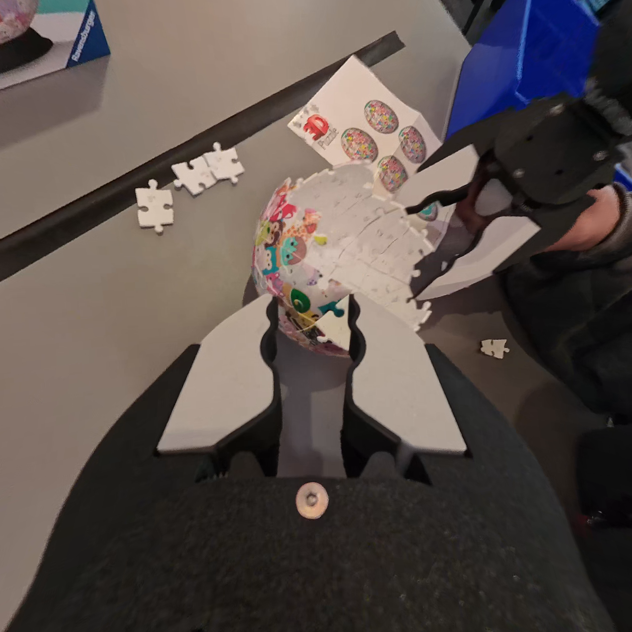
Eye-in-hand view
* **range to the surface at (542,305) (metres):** 0.30
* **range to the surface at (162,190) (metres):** 0.22
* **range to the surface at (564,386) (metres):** 0.36
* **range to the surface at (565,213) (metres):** 0.18
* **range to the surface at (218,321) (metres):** 0.22
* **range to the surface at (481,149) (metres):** 0.19
